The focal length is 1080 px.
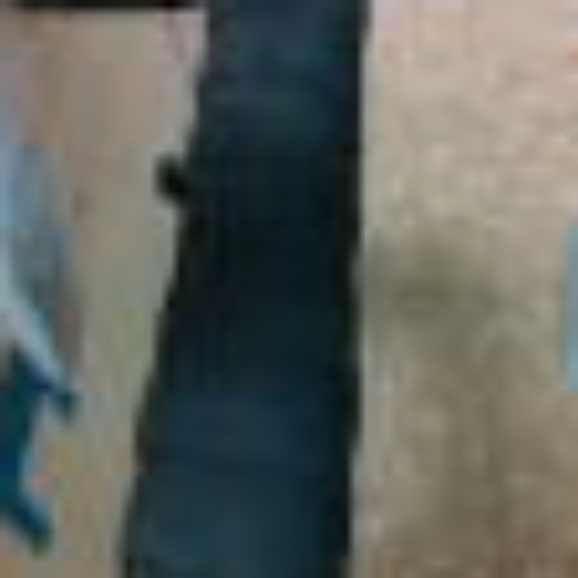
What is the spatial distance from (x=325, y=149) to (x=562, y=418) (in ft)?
0.556

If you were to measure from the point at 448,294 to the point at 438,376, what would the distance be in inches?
1.14

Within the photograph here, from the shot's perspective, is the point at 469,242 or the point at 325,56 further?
the point at 469,242

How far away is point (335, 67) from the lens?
0.541 feet

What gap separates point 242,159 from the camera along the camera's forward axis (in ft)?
0.507

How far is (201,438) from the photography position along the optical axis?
0.443 feet

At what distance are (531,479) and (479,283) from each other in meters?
0.067

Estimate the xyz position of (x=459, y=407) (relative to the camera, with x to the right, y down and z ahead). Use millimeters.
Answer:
(49, 34, 308)

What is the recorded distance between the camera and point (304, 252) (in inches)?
5.85

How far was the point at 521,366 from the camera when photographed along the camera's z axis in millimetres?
312

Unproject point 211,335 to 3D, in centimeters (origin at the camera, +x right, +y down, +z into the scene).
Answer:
(-1.0, 0.6, 14.2)

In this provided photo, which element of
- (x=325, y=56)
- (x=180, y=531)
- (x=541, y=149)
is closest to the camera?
(x=180, y=531)

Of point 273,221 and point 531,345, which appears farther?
point 531,345

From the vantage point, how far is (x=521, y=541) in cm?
28.1

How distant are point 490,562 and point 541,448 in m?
0.036

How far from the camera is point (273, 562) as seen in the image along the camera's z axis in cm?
12.7

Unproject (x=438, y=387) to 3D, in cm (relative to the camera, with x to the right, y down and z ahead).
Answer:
(4.4, 2.9, 31.3)

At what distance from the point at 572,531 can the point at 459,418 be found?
0.046 metres

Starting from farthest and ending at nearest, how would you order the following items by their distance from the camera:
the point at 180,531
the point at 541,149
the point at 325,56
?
the point at 541,149
the point at 325,56
the point at 180,531

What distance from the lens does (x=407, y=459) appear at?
11.91 inches

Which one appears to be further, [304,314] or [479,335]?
[479,335]

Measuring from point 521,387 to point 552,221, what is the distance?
59 millimetres

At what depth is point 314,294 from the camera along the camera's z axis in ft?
0.479
